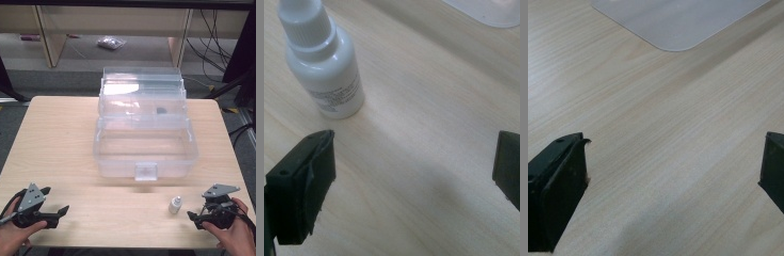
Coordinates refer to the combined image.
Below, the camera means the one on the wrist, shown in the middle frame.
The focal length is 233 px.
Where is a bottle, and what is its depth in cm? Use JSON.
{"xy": [323, 64], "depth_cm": 9.2}
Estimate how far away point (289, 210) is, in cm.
6.3
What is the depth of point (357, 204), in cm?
12.8
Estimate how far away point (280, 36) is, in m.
0.162
